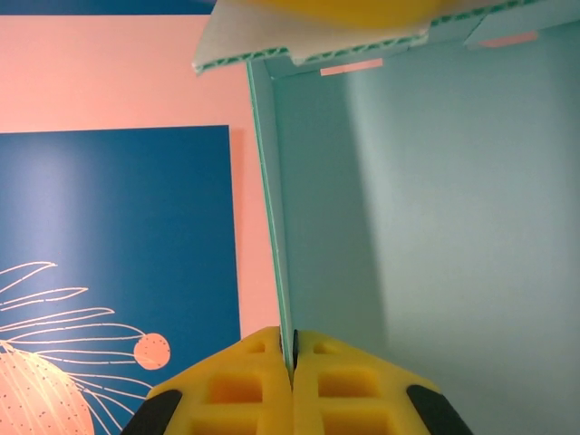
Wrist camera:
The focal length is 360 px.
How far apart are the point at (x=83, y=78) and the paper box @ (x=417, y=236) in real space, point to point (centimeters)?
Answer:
roughly 39.4 cm
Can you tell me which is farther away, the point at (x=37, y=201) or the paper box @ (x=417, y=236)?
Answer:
the point at (x=37, y=201)
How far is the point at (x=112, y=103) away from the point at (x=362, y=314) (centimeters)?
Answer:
roughly 36.4 cm
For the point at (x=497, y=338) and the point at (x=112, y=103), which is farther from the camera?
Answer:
the point at (x=112, y=103)
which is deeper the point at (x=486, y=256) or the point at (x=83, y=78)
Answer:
the point at (x=83, y=78)
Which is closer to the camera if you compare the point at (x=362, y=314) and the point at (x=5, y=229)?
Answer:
the point at (x=362, y=314)
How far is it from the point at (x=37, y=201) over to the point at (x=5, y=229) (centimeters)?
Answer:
roughly 4.0 cm
